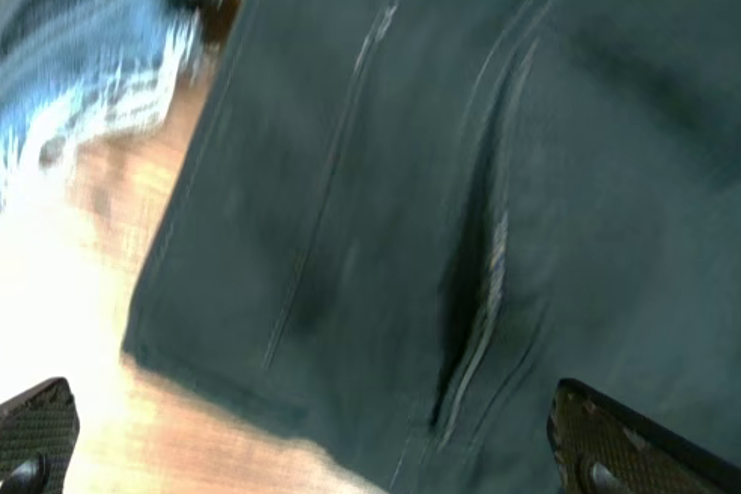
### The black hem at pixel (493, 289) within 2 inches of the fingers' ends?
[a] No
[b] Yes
[a]

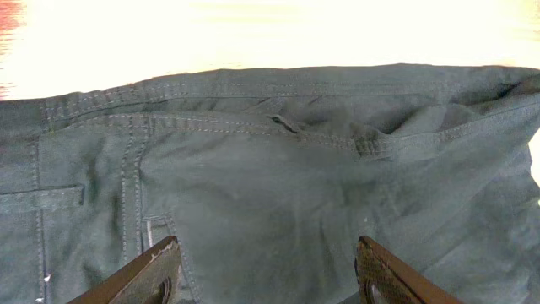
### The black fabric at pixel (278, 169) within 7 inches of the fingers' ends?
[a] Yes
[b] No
[a]

